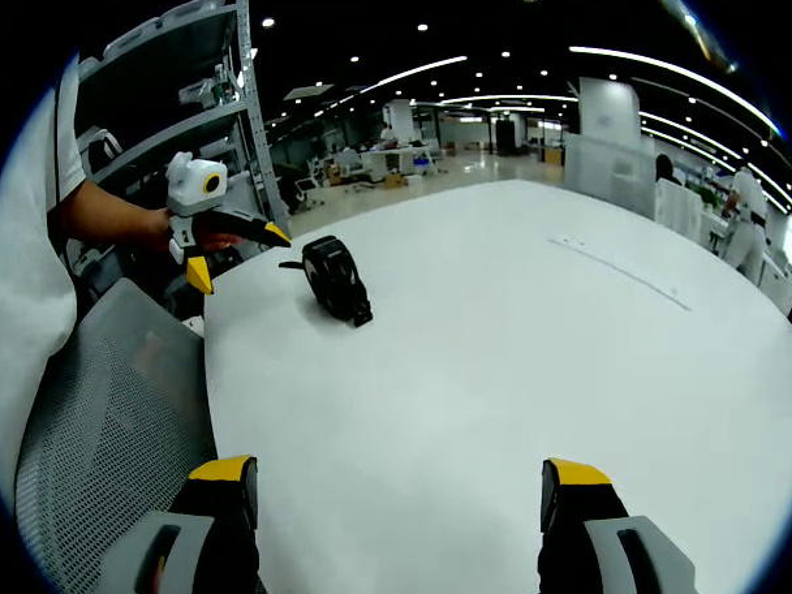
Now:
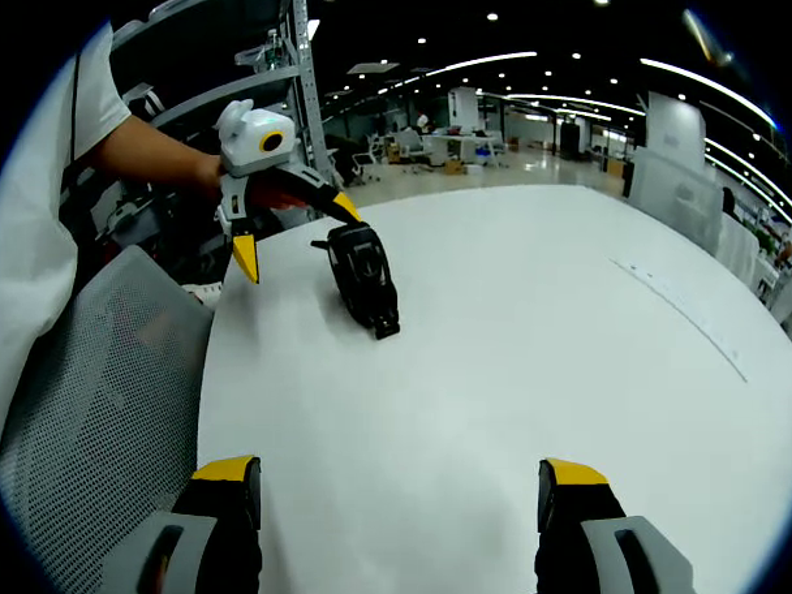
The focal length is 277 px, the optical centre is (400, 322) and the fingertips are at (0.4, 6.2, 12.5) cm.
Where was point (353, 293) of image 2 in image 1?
[329, 293]
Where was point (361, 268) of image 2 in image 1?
[335, 270]
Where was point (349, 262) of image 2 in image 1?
[325, 267]
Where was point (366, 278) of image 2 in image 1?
[340, 276]
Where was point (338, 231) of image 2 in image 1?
[310, 245]
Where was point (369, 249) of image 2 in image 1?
[340, 255]
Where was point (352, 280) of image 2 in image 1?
[328, 281]
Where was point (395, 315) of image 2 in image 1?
[367, 305]
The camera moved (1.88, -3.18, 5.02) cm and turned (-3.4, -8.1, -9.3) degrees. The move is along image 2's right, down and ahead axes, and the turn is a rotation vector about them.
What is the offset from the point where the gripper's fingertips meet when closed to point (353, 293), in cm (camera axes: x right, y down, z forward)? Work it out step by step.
Same point in image 1: (329, 293)
Lens distortion: small
With the camera's turn undone = (329, 293) rotated by (3.4, 8.1, 9.3) degrees = (376, 269)
Shift in y = 269 - 293 = -24 px
Pixels from centre = 269 - 322 = -53 px
Depth = (focal length × move down - pixels from centre × move ahead) / shift = (277 × (-3.18) - (-53) × 5.02) / (-24) = (-880.86 - (-266.06)) / (-24) = -614.8 / (-24) = 25.6 cm
Right of the camera = (x - centre x) × depth / focal length = (353 - 400) × 25.6 / 277 = -4.3 cm
Down from the camera = (y - centre y) × depth / focal length = (293 - 322) × 25.6 / 277 = -2.7 cm
Offset = (right, down, depth) - fingertips = (-4.3, -2.7, 25.6) - (0.4, 6.2, 12.5) = (-4.7, -8.9, 13.1) cm
Between the fingers? no
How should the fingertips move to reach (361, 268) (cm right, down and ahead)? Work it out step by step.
Same point in image 1: (335, 270)
Lens distortion: small
With the camera's turn undone = (335, 270) rotated by (3.4, 8.1, 9.3) degrees = (385, 247)
Shift in x = 385 - 361 = 24 px
Pixels from centre = 385 - 400 = -15 px
Depth = (focal length × move right - pixels from centre × move ahead) / shift = (277 × 1.88 - (-15) × 5.02) / 24 = (520.76 - (-75.3)) / 24 = 596.06 / 24 = 24.8 cm
Right of the camera = (x - centre x) × depth / focal length = (361 - 400) × 24.8 / 277 = -3.5 cm
Down from the camera = (y - centre y) × depth / focal length = (268 - 322) × 24.8 / 277 = -4.8 cm
Offset = (right, down, depth) - fingertips = (-3.5, -4.8, 24.8) - (0.4, 6.2, 12.5) = (-3.9, -11.0, 12.3) cm
Between the fingers? no
